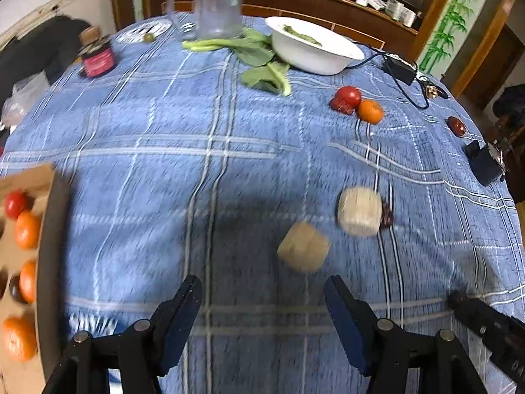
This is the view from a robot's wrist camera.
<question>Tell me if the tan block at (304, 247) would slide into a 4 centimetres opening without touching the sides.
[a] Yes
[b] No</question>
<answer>[a]</answer>
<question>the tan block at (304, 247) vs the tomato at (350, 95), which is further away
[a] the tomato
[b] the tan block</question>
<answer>[a]</answer>
